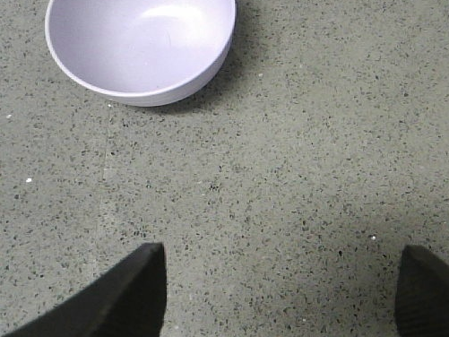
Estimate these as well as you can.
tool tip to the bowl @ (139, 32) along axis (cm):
28.4
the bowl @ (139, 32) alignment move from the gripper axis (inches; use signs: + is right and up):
-4.6, 1.6
